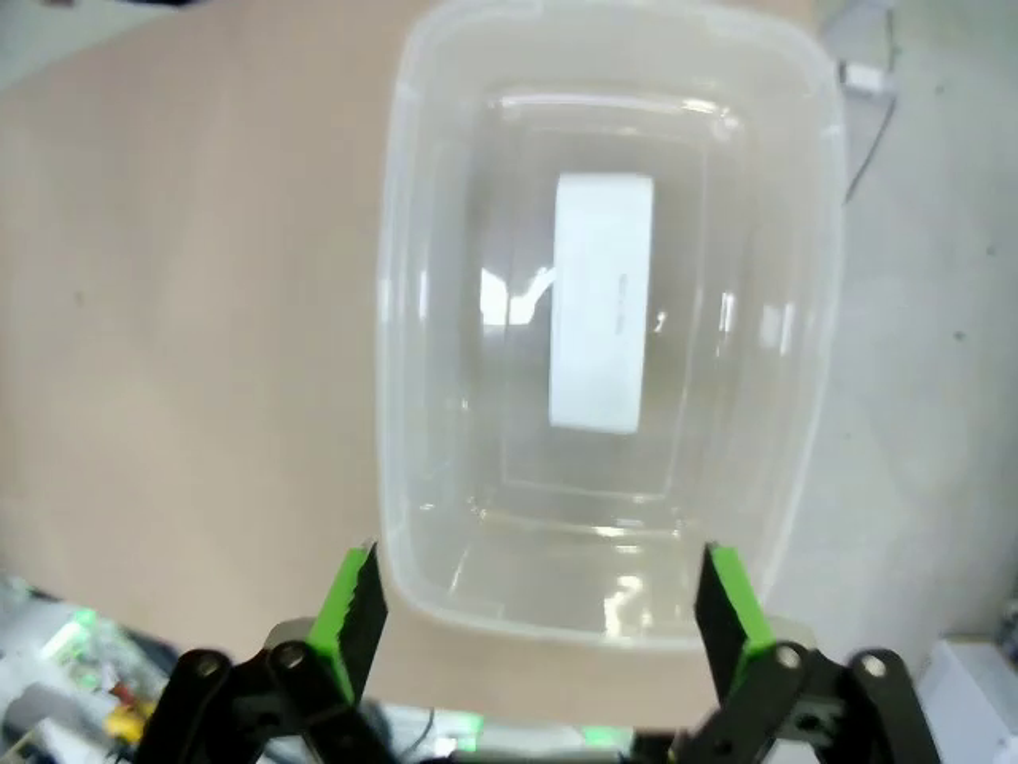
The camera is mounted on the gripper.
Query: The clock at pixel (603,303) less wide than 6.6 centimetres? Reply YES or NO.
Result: YES
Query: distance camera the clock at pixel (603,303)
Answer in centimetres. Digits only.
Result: 28
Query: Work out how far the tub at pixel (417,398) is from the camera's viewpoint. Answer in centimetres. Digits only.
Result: 30
